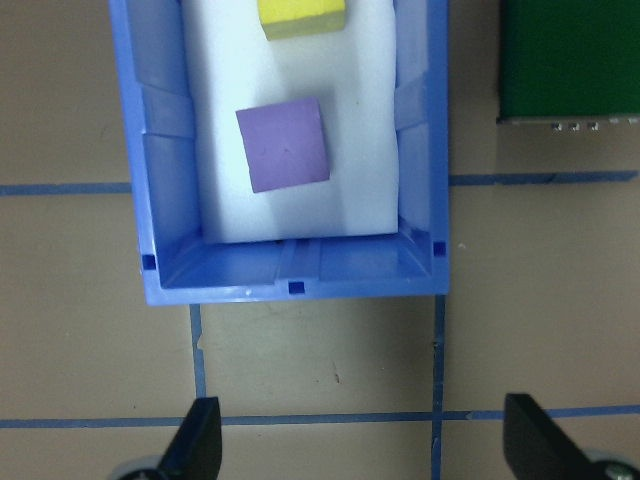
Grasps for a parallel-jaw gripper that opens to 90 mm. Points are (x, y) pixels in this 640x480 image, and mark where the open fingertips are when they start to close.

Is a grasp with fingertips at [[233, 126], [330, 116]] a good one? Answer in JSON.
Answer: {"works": true}

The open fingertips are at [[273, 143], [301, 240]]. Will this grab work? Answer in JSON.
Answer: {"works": false, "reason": "finger_hits_object"}

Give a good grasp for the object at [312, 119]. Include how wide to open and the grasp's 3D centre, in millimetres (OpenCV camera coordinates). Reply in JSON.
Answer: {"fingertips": [[237, 155], [337, 137]], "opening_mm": 80, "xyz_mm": [-29, -74, 363]}

